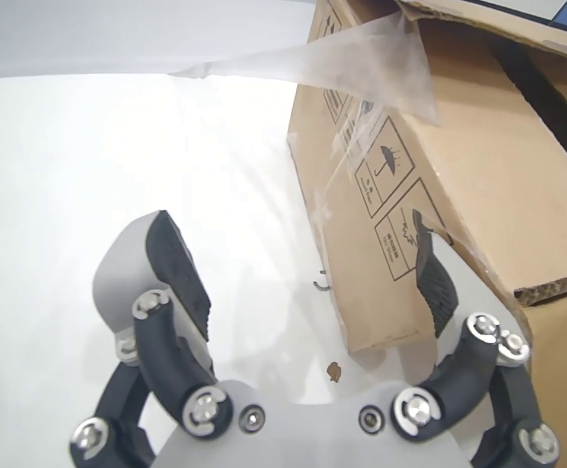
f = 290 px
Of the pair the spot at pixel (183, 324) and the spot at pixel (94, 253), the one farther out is the spot at pixel (94, 253).
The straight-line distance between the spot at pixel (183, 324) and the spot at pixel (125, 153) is twenty-five centimetres.
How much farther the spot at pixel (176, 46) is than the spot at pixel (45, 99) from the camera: one hundred three centimetres.
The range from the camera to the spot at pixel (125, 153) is twenty-eight centimetres.
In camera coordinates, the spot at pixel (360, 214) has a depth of eighteen centimetres.
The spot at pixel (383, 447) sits six centimetres from the camera.
